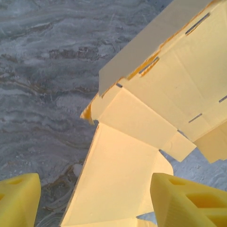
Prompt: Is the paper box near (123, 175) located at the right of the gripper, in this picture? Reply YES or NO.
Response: YES

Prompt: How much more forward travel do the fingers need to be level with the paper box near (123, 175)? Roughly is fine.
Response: 4 inches

